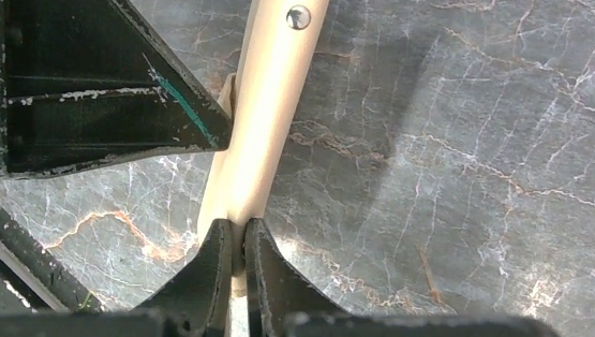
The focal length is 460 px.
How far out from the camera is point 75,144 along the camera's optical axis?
5.25 inches

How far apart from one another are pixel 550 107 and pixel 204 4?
0.158 metres

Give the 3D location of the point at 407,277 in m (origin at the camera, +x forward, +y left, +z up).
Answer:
(0.188, -0.043, -0.043)

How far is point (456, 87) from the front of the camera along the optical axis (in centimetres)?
18.6

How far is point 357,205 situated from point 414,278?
36 millimetres

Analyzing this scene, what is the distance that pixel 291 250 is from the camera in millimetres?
206

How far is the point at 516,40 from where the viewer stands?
0.180 meters

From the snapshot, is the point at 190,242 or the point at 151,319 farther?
the point at 190,242

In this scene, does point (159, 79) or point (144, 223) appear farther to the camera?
point (144, 223)

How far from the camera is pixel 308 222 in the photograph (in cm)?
20.4

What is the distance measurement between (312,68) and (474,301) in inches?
4.50

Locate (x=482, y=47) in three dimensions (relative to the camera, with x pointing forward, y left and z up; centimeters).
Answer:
(18.4, -6.9, 4.5)

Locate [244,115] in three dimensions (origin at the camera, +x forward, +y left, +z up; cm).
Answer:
(13.9, 1.6, 1.6)

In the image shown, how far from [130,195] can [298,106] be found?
0.340 ft

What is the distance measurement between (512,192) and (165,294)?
0.459 ft

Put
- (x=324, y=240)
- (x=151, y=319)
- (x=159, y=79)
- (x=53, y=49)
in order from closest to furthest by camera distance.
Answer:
1. (x=151, y=319)
2. (x=53, y=49)
3. (x=159, y=79)
4. (x=324, y=240)

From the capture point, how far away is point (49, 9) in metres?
0.113

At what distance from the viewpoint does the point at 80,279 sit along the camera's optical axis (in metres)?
0.248

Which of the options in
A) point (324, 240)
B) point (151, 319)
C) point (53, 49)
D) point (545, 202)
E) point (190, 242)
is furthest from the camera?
point (190, 242)

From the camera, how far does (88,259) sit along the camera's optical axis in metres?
0.247

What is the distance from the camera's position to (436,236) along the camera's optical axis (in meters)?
0.186

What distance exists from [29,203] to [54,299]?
2.39 inches

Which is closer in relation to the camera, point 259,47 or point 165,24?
point 259,47
